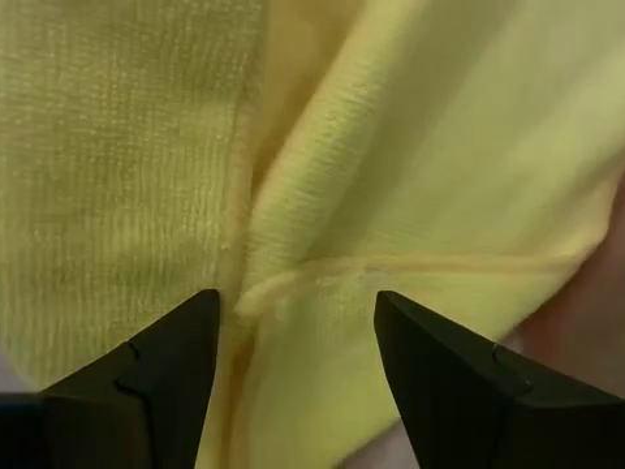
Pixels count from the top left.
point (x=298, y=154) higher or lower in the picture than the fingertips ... higher
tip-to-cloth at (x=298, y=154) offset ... left by 1 millimeter, up by 38 millimeters and forward by 19 millimeters
